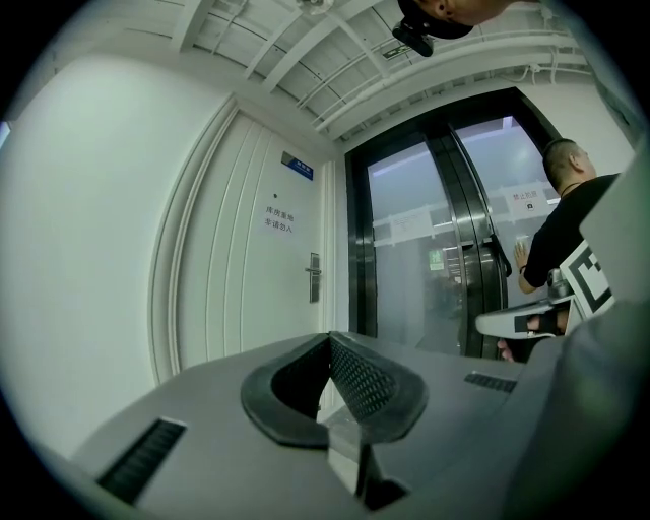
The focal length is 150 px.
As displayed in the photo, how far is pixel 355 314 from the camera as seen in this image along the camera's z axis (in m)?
1.173

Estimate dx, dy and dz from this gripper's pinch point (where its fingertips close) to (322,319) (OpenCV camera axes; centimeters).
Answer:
(-2.9, 36.1, 89.5)

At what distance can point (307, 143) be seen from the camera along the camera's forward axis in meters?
1.112

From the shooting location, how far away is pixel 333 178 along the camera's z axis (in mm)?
1257

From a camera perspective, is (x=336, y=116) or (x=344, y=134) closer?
(x=336, y=116)

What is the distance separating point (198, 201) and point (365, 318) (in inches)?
54.21

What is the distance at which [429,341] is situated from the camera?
2.830ft

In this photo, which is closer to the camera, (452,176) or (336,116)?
(452,176)

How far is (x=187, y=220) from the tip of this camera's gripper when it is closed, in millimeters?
751

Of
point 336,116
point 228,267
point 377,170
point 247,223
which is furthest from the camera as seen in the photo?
point 377,170

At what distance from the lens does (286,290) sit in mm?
875

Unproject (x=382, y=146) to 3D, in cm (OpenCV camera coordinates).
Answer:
(57.9, -114.7, 131.0)

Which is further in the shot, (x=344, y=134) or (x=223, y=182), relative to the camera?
(x=344, y=134)

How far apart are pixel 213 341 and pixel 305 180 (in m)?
1.155

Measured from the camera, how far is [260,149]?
2.700 ft

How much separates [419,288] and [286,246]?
0.952 metres

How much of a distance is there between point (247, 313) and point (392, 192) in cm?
140.5

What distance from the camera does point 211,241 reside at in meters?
0.611

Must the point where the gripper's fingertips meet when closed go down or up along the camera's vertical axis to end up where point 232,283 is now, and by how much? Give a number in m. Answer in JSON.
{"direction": "down", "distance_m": 0.066}

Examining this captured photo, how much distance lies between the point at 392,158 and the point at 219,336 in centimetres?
186.2

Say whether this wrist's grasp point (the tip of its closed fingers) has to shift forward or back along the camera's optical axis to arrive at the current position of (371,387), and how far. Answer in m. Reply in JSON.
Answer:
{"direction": "back", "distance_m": 0.048}

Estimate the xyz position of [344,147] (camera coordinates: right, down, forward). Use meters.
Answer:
(0.222, -1.288, 1.542)

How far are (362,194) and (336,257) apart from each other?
2.410ft

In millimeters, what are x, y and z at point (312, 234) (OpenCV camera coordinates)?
(-94, -176, 1070)

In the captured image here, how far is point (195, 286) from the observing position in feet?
1.768

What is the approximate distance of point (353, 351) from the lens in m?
0.079

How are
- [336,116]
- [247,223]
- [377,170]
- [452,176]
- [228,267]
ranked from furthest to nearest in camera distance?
[377,170], [336,116], [452,176], [247,223], [228,267]
